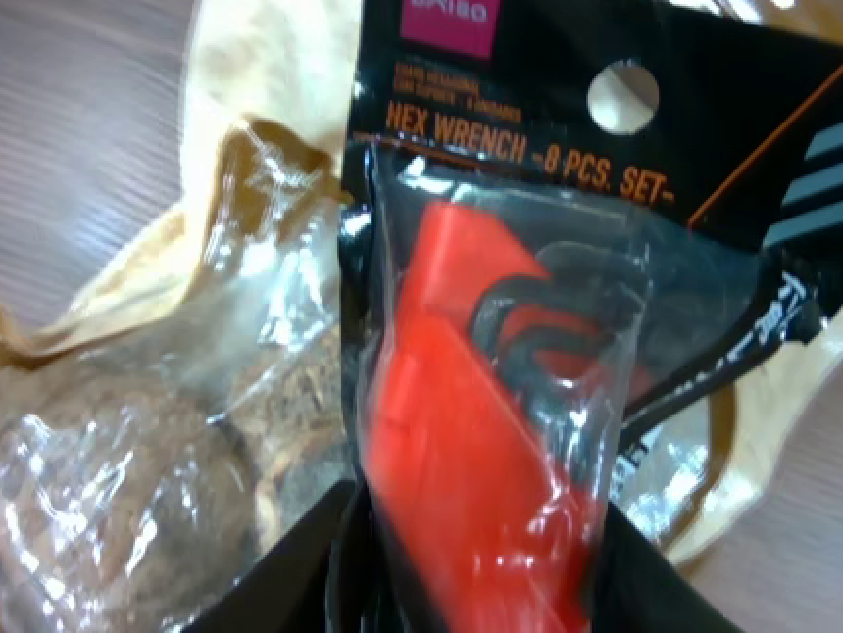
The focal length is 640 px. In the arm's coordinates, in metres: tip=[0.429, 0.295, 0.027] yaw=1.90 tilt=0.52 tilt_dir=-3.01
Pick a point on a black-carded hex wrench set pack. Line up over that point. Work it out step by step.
Black-carded hex wrench set pack: pixel (512, 300)
Where the gripper would land: (465, 511)
Offset right in the image ~ 0.005 m
Offset up in the image ~ 0.031 m
Image right, in the arm's axes = (cos(yaw), sin(yaw)) = (cos(1.90), sin(1.90)) = (-0.323, 0.946)
Image up, in the arm's axes = (-sin(yaw), cos(yaw)) = (-0.946, -0.323)
Move = offset right * image right + offset up * image up = 0.005 * (-0.323, 0.946) + 0.031 * (-0.946, -0.323) = (-0.031, -0.005) m
Goal = tip + move = (0.429, 0.295) + (-0.031, -0.005) = (0.398, 0.290) m
Length of the move = sqrt((-0.031)**2 + (-0.005)**2) = 0.031 m
Lined up before moving (within 0.02 m)? 0.031 >= 0.02, so no
